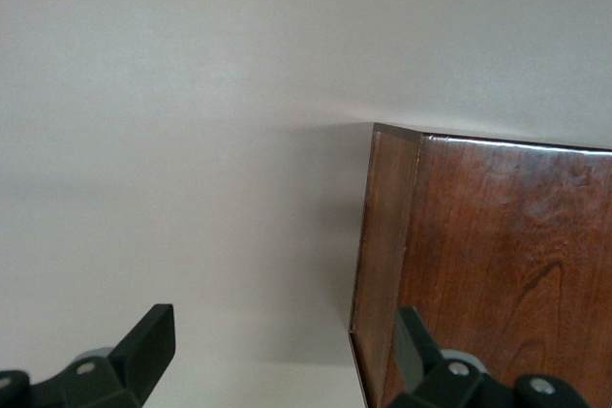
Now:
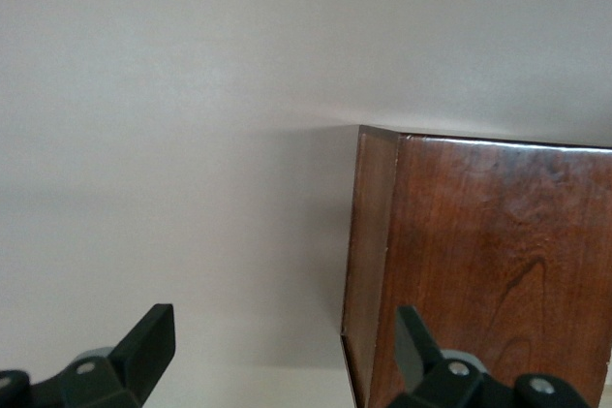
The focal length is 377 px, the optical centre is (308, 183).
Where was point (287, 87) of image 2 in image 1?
[302, 83]
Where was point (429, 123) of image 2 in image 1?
[444, 122]
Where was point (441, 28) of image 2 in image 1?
[459, 27]
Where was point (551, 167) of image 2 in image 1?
[573, 170]
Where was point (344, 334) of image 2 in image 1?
[352, 332]
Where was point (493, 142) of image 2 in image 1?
[515, 144]
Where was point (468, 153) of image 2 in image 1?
[490, 155]
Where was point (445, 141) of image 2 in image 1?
[467, 141]
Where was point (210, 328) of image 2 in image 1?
[219, 322]
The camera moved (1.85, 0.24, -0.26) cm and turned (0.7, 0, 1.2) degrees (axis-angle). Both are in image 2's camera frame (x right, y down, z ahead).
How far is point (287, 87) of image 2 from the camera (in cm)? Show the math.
Same point in image 1: (302, 83)
Lens distortion: small
Corrected for the turn = (302, 83) rotated by (-0.7, 0, -1.2) degrees = (300, 88)
Shift in x = 300 − 287 = 13 px
Pixels from centre = 300 − 308 = -8 px
Depth = (focal length × move right − pixels from centre × move ahead) / shift = (377 × 1.85 − (-8) × (-0.26)) / 13 = (697.45 − 2.08) / 13 = 695.37 / 13 = 53.5 cm
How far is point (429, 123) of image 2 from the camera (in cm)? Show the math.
Same point in image 1: (444, 122)
Lens distortion: small
Corrected for the turn = (444, 122) rotated by (-0.7, 0, -1.2) degrees = (442, 124)
Shift in x = 442 − 429 = 13 px
Pixels from centre = 442 − 308 = 134 px
Depth = (focal length × move right − pixels from centre × move ahead) / shift = (377 × 1.85 − 134 × (-0.26)) / 13 = (697.45 − (-34.84)) / 13 = 732.29 / 13 = 56.3 cm
